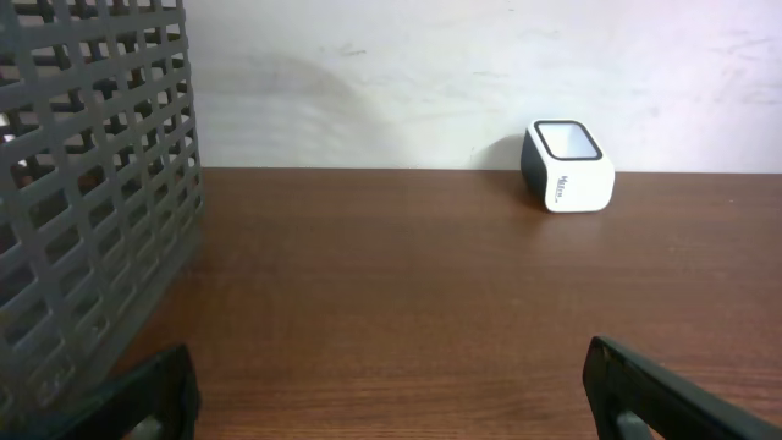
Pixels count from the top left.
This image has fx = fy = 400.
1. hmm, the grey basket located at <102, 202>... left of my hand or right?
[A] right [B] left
[B]
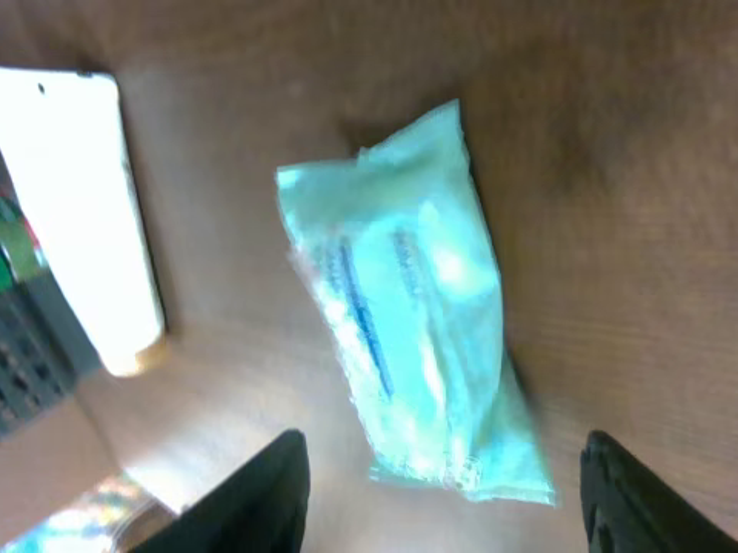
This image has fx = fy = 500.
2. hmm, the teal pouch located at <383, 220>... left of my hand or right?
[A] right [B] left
[B]
